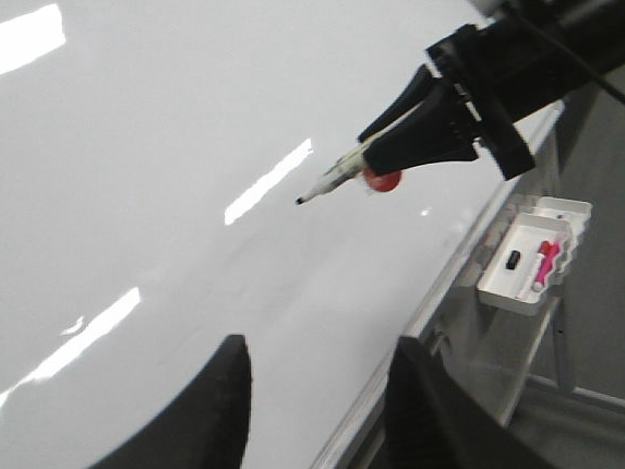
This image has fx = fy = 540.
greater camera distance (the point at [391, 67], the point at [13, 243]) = the point at [391, 67]
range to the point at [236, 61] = 548 mm
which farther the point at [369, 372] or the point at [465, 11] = the point at [465, 11]
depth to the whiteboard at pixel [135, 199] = 448 mm
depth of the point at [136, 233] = 440 mm
